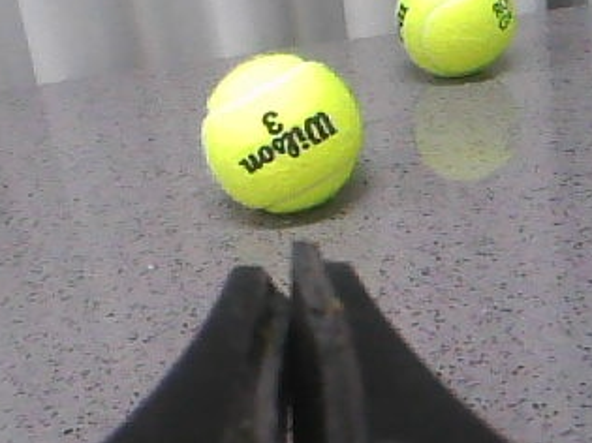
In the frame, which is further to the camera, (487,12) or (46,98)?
(46,98)

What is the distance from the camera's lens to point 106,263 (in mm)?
383

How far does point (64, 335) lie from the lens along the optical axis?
0.34 meters

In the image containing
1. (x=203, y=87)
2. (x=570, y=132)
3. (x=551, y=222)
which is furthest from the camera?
(x=203, y=87)

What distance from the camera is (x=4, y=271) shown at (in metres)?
0.39

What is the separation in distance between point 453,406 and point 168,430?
0.03 metres

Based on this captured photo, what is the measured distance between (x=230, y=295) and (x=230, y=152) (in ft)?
0.86

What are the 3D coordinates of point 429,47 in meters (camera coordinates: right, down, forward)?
(0.076, -0.098, 0.514)

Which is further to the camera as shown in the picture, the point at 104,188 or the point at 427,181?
the point at 104,188

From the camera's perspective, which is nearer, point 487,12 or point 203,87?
point 487,12

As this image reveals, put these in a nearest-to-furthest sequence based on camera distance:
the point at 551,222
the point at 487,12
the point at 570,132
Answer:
1. the point at 551,222
2. the point at 570,132
3. the point at 487,12

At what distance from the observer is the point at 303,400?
0.362 ft

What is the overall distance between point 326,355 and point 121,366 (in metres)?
0.23

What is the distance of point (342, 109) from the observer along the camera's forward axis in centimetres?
37.7

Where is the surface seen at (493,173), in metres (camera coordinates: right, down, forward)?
(0.087, -0.021, 0.406)

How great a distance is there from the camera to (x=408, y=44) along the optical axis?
53.0cm

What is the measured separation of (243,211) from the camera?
0.41 meters

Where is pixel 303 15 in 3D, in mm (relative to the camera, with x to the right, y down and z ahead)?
(6, -153, 676)

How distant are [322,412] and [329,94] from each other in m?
0.29

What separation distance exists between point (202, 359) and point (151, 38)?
606 mm

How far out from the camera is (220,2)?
2.119 ft

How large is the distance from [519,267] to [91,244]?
182 mm

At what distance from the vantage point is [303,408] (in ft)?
0.36
